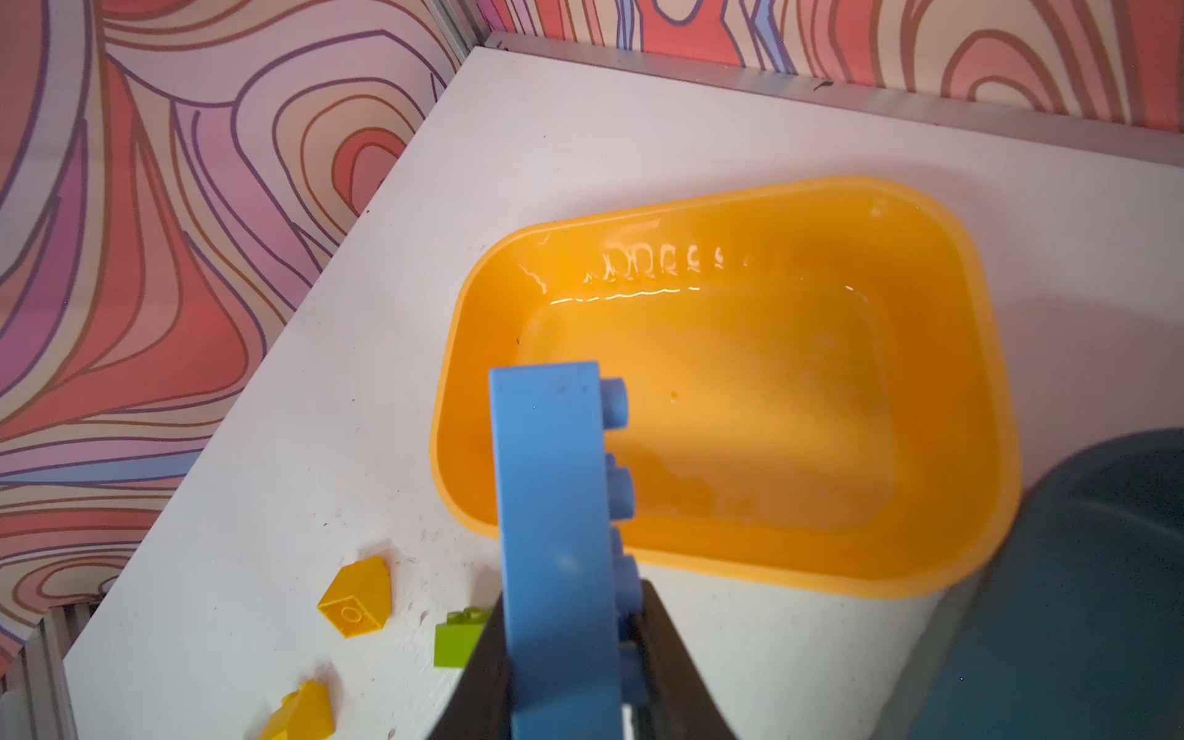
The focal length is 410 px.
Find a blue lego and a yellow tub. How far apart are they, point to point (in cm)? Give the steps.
Blue lego: at (569, 574), depth ≈ 7.1 cm
Yellow tub: at (787, 317), depth ≈ 23.5 cm
Gap across the image ≈ 13.8 cm
Depth gap = 23.5 − 7.1 = 16.4 cm
Straight-line distance = √(gap across the image² + depth gap²) = √(13.8² + 16.4²) = 21.4 cm
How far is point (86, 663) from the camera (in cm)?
38.1
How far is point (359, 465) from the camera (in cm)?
32.9
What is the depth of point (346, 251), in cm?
42.2
